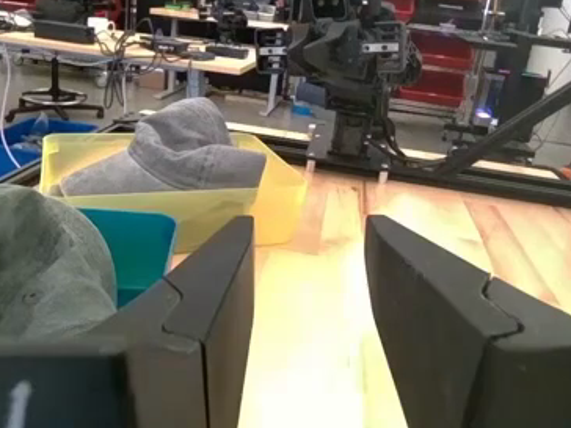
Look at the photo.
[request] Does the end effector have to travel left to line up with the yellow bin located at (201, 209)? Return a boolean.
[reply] true
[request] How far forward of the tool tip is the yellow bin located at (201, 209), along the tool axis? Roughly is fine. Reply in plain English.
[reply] Approx. 337 mm.
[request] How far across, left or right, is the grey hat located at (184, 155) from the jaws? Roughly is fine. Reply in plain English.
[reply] About 91 mm to the left, I think.
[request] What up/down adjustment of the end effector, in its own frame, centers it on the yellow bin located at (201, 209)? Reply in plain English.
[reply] The gripper should go 157 mm down.
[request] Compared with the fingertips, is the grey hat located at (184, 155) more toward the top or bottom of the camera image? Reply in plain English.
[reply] The grey hat located at (184, 155) is closer to the top edge than the fingertips.
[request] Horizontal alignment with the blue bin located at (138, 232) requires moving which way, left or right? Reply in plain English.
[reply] Left.
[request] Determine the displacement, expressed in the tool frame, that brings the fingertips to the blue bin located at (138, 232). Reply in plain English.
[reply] Shift 113 mm to the left, 142 mm down and 263 mm forward.
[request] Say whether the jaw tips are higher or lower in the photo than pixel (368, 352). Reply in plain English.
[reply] In the photo, the jaw tips appear higher than pixel (368, 352).
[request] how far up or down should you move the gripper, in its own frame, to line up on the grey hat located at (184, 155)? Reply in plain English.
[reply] The up/down move of the end effector in its own frame that lines it up with the grey hat located at (184, 155) is 115 mm down.
